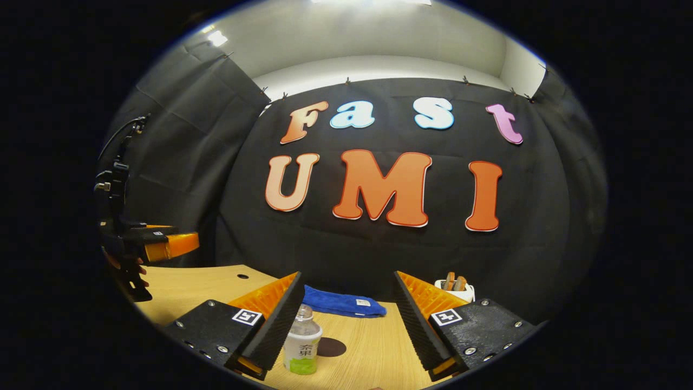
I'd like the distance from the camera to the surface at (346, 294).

Roughly 648 millimetres from the viewpoint.

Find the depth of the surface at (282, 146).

The surface at (282, 146) sits about 905 millimetres away.

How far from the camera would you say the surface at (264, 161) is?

It's about 908 millimetres away.

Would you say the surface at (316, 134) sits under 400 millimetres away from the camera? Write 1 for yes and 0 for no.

0

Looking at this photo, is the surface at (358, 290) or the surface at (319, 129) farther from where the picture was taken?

Probably the surface at (319, 129).

